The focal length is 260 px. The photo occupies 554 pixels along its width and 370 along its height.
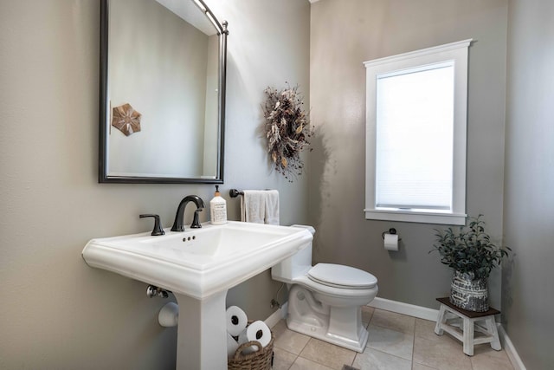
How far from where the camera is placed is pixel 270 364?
4.76ft

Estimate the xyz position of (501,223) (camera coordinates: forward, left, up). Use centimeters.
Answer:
(190, -167, -28)

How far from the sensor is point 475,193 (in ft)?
6.45

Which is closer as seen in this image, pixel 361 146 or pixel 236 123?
pixel 236 123

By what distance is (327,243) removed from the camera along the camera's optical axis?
252 centimetres

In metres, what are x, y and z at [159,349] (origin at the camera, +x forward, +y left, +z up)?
(1.17, 0.54, -0.75)

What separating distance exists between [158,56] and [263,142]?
904 millimetres

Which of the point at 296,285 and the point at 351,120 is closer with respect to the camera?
the point at 296,285

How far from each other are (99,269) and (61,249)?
16cm

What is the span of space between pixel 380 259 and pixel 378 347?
74cm

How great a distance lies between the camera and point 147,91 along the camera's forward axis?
44.4 inches

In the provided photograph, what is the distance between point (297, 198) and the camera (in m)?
2.41

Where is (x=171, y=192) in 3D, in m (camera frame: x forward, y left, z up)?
(1.24, 0.51, -0.04)

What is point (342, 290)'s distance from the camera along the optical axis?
66.4 inches

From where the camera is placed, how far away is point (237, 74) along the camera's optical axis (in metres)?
1.65

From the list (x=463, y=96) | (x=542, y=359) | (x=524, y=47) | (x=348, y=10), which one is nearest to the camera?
(x=542, y=359)

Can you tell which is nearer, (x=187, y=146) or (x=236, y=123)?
(x=187, y=146)

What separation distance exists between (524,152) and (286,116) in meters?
1.52

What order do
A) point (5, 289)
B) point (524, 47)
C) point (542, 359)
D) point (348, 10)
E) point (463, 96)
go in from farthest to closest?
point (348, 10) > point (463, 96) > point (524, 47) > point (542, 359) > point (5, 289)

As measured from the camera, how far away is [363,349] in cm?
174

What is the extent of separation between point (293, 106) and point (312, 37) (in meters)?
1.06

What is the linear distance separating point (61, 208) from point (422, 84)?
254 centimetres

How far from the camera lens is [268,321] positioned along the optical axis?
1.95 m
